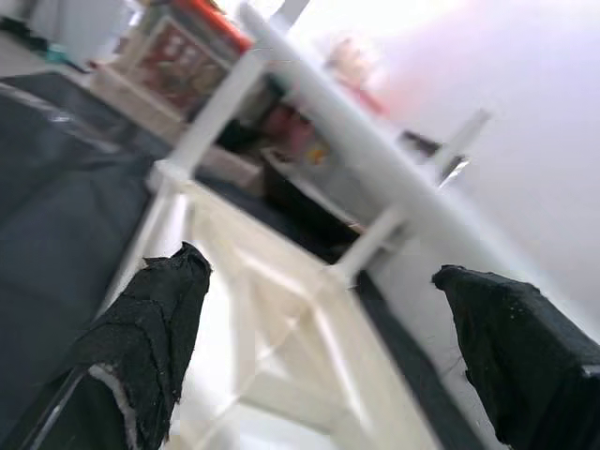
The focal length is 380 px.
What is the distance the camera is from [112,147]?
565mm

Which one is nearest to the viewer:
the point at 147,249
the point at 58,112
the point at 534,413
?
the point at 534,413

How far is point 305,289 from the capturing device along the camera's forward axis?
594 millimetres

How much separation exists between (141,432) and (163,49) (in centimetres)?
113.3

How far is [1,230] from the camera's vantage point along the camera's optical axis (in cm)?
29.0

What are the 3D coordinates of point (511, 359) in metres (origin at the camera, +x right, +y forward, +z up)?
(0.040, 0.074, -0.026)

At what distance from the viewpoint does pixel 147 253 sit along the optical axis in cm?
35.1

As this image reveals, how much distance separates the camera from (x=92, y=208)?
0.398 metres

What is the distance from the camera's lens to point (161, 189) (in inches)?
20.20

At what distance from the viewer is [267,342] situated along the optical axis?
38.4 cm

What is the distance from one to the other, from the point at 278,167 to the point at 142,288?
2.836 feet

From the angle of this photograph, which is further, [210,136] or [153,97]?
[153,97]

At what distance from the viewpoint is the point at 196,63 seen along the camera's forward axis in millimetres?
1049

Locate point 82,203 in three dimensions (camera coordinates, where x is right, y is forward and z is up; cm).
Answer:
(-22.8, 39.1, 2.2)

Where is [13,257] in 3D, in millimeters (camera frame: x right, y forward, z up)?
(-211, 277, -23)

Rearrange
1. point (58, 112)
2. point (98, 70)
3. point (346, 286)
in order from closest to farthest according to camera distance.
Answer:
point (58, 112) → point (346, 286) → point (98, 70)

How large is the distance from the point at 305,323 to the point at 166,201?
0.228 metres

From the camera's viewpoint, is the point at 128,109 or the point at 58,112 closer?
the point at 58,112

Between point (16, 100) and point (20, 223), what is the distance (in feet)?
0.902

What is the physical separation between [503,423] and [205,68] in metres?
1.137

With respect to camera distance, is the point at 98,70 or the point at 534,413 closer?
the point at 534,413

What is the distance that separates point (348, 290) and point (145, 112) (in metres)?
0.767

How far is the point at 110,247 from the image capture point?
0.365 m
